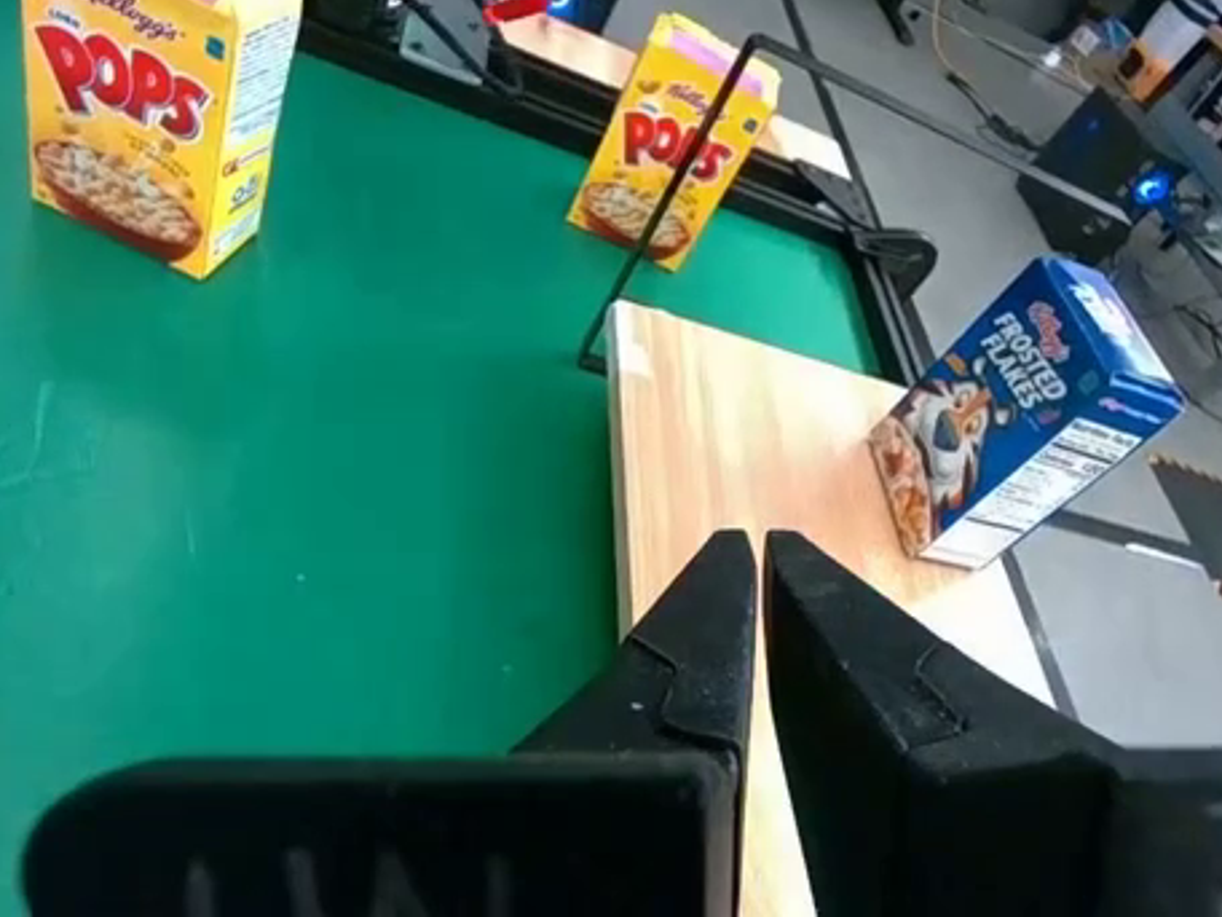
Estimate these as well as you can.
estimated depth of the blue cereal box at x=1027, y=411 (millimeters): 344
approx. length of the blue cereal box at x=1027, y=411 (millimeters): 126
the blue cereal box at x=1027, y=411 real width (millimeters): 80
